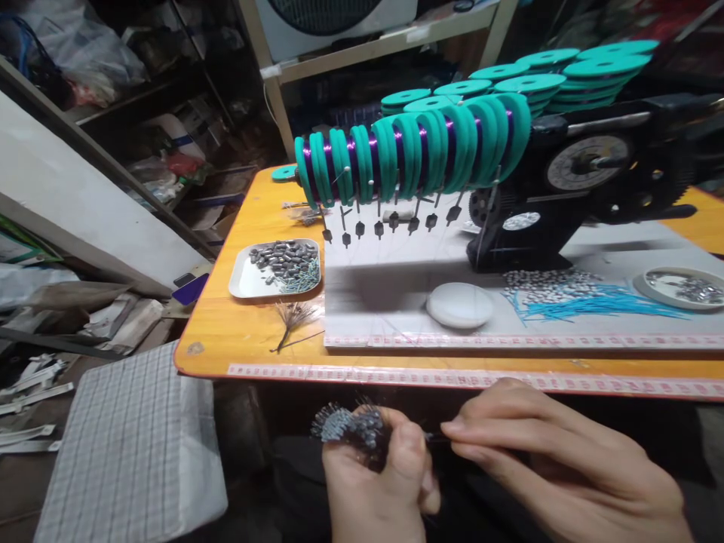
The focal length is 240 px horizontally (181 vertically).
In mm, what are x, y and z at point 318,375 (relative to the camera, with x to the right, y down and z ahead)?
(-47, 145, 251)

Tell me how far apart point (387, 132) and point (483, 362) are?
274 mm

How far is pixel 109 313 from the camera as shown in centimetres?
63.5

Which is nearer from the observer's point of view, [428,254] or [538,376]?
[538,376]

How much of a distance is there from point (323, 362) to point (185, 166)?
4.081 feet

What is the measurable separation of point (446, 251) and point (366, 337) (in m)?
0.182

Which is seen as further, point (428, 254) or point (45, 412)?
point (45, 412)

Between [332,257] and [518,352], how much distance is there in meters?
0.232

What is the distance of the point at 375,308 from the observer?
290 mm

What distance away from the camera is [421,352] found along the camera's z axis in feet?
0.850

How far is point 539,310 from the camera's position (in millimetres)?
294

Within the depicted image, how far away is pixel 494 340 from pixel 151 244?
40.59 inches

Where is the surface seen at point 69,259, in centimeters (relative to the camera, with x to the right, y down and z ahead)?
(-95.6, -5.2, 56.9)

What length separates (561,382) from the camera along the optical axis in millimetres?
263

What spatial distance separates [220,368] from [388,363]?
188 millimetres

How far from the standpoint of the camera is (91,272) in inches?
24.23

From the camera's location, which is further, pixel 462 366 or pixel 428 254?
pixel 428 254

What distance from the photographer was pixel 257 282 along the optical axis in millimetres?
335

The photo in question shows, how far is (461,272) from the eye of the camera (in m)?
0.326

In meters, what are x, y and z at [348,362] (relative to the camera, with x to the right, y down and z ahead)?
(-0.017, 0.126, 0.258)

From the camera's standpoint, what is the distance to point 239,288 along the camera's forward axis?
32.2 centimetres
